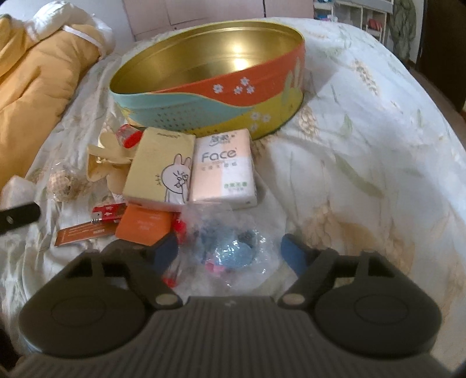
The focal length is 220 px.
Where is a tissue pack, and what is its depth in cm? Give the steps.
Position in the image: (222, 166)
Endpoints: (192, 173), (253, 167)
Apparent size = sqrt((253 - 192)^2 + (173 - 167)^2) = 61 px
True size ≈ 5.2 cm
Distance = focal length * true size / apparent size = 220 * 5.2 / 61 = 18.8 cm
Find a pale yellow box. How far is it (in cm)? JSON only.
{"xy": [159, 176], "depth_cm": 16.9}
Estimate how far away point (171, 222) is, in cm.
18.1
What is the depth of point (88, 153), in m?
0.18
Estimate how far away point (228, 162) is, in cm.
18.1
